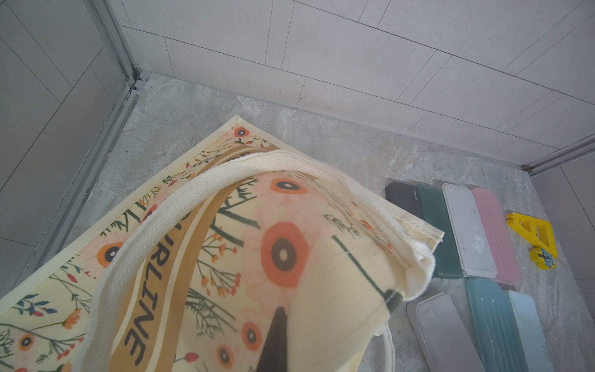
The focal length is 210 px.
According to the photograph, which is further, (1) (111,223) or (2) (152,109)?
(2) (152,109)

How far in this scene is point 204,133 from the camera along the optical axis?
43.7 centimetres

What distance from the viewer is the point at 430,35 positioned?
39.0 cm

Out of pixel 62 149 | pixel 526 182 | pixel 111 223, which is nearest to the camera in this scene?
pixel 111 223

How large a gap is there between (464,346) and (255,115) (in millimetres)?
607

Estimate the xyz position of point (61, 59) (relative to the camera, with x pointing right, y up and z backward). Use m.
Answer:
(-0.369, 0.206, -0.335)

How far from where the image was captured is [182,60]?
459mm

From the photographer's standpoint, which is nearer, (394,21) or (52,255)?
(52,255)

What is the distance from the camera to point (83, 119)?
1.275 feet

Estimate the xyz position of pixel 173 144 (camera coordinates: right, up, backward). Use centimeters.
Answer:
(-23.0, 9.2, -41.1)

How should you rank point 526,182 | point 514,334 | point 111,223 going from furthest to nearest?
point 526,182
point 514,334
point 111,223

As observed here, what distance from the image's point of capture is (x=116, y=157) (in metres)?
0.376

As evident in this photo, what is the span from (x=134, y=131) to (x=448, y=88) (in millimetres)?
677

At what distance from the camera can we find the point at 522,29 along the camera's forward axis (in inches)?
14.65

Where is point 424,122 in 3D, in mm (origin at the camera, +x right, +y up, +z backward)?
(359, 179, -553)

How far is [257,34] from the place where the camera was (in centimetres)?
40.9

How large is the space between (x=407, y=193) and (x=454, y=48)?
0.279 meters

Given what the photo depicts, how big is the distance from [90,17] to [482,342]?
3.011ft

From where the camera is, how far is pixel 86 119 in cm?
39.5

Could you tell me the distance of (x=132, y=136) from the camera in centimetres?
39.8

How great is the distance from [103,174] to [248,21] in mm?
368

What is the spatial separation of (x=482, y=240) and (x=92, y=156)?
813 mm

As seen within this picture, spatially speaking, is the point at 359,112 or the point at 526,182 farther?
the point at 526,182
